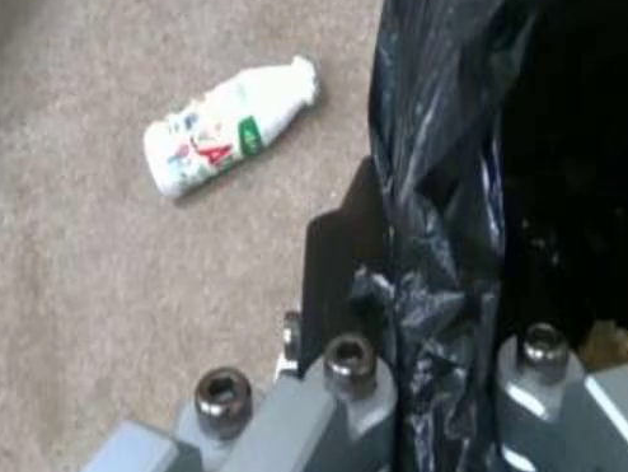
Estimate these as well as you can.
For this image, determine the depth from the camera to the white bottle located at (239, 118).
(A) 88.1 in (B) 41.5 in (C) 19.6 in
(C) 19.6 in
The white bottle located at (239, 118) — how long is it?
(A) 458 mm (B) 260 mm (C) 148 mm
(C) 148 mm
